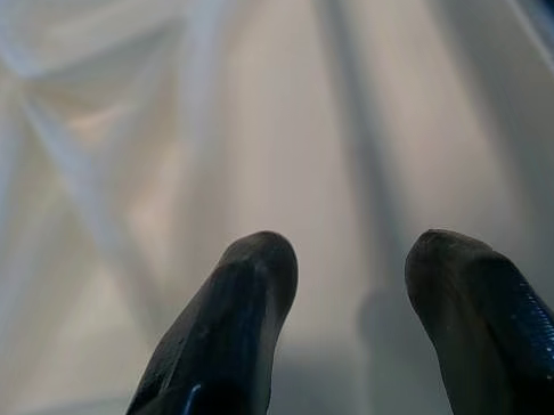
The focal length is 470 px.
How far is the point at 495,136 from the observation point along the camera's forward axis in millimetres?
134

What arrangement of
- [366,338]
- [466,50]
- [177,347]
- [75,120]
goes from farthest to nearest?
[75,120] > [466,50] > [366,338] > [177,347]

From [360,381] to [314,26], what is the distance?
0.145 m

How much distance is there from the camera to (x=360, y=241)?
0.448 ft

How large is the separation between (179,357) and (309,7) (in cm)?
17.6

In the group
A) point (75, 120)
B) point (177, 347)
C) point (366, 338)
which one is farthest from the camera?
point (75, 120)

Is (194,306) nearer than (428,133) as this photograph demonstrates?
Yes

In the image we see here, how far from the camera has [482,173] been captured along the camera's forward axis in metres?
0.131

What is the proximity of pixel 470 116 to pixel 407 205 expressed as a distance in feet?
0.118

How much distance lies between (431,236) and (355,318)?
0.039 m

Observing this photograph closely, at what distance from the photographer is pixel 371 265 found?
131mm

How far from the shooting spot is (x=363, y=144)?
0.155 m

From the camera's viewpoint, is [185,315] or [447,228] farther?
[447,228]

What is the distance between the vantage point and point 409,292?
0.326ft

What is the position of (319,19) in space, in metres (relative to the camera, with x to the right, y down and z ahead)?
(0.018, -0.081, 0.194)

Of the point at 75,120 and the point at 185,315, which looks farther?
the point at 75,120

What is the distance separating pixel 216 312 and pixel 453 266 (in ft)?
0.134

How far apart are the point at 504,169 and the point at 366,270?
0.164 ft

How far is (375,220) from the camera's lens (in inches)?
5.47

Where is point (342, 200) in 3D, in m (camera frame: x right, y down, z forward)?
(0.021, -0.002, 0.146)

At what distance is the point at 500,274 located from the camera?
6.9 centimetres

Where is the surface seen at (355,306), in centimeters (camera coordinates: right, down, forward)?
(2.1, 2.7, 12.4)

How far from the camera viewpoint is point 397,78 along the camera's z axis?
16.2 cm
